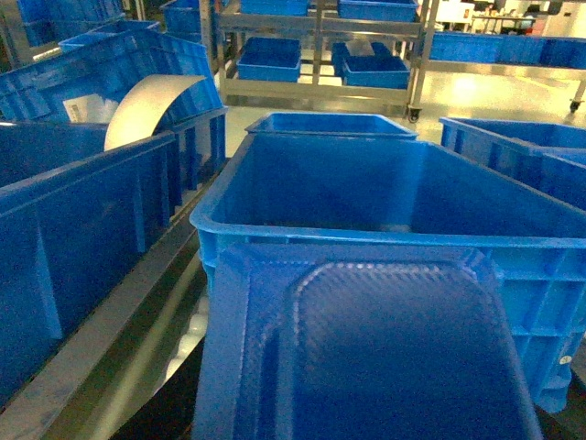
how much deeper in the frame is pixel (200, 183) than pixel (281, 307)
Report lengths in inches.
Answer: 30.4
For pixel (69, 167) and the curled white sheet at pixel (146, 105), which is farther from the camera?
Answer: curled white sheet at pixel (146, 105)
i need the depth for pixel (189, 161)
Report lengths in inches.
Answer: 29.8
